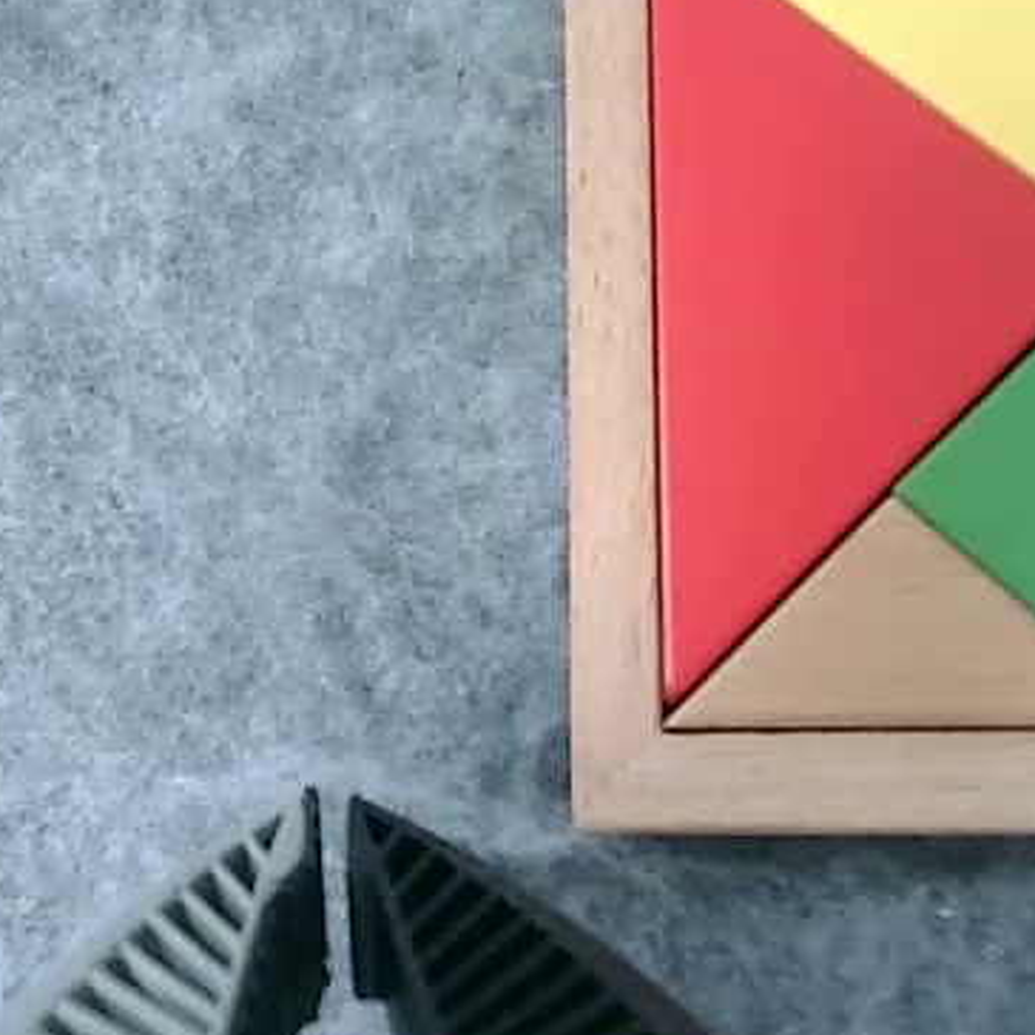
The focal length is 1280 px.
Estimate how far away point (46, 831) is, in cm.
15.7
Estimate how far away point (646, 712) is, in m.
0.136
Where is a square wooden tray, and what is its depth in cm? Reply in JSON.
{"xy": [658, 780], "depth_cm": 13.5}
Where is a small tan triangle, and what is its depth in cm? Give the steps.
Position in the image: (897, 638)
Edge pixels: (911, 513), (912, 726)
Apparent size = √((912 - 911)² + (726 - 513)²) = 213 px
Actual size ≈ 2.2 cm
Distance = focal length · actual size / apparent size = 1280 · 2.2 / 213 = 13.2 cm
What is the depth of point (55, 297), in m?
0.170
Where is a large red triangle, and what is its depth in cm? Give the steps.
Position in the image: (860, 263)
Edge pixels: (660, 345), (1033, 339)
Apparent size = √((1033 - 660)² + (345 - 339)²) = 373 px
Actual size ≈ 3.9 cm
Distance = focal length · actual size / apparent size = 1280 · 3.9 / 373 = 13.4 cm
